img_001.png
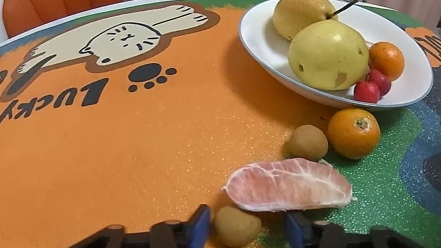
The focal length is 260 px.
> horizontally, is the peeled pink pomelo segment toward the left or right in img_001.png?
right
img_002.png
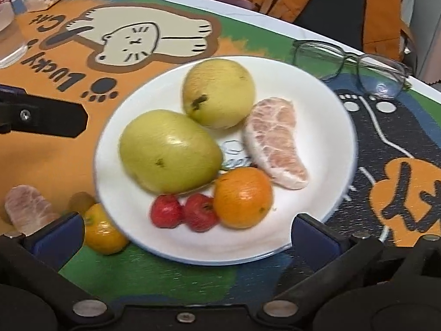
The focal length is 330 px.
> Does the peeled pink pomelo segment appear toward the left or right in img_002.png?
left
